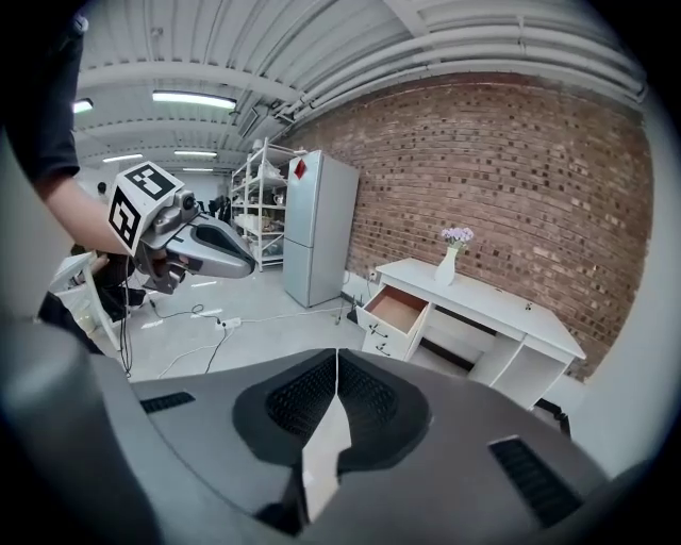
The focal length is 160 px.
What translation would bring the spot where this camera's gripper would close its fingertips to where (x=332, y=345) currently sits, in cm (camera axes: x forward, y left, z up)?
(117.5, 5.4, -58.0)

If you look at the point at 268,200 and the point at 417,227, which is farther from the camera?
the point at 268,200

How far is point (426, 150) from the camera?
3.676 ft

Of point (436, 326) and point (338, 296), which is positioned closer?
point (436, 326)

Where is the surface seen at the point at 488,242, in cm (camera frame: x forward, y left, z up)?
(93.1, -110.2, 20.7)

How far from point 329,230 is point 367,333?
3.340ft

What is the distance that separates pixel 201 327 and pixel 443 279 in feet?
6.244

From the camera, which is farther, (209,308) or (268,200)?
(268,200)

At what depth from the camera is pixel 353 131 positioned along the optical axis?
62.86 inches

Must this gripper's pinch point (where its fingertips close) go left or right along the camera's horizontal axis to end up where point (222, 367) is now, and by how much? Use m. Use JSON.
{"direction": "left", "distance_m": 0.797}

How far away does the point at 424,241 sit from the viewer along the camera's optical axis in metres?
1.308

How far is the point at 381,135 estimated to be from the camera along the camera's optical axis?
137.7cm

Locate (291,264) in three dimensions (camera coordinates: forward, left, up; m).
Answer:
(1.751, 0.542, 0.063)

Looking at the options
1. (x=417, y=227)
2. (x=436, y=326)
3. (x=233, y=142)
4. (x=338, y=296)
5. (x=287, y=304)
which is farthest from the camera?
(x=233, y=142)

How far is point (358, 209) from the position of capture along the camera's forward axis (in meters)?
1.767

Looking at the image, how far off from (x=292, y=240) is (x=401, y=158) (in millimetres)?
1371

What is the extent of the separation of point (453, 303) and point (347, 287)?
55.29 inches

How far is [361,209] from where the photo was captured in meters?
1.736

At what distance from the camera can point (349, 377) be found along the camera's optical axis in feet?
0.290

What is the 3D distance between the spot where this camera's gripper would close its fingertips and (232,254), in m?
0.160

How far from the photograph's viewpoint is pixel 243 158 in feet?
15.884

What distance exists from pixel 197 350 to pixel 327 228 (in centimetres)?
154.1

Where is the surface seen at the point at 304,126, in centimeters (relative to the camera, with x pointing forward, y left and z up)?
(224.5, 61.3, 253.5)

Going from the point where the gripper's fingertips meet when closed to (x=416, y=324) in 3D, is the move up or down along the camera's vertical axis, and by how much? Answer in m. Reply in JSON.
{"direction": "down", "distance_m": 0.228}

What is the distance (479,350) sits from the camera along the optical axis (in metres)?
0.980

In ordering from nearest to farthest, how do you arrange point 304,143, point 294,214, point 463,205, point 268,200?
point 463,205 < point 294,214 < point 304,143 < point 268,200

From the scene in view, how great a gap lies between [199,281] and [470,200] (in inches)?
123.79
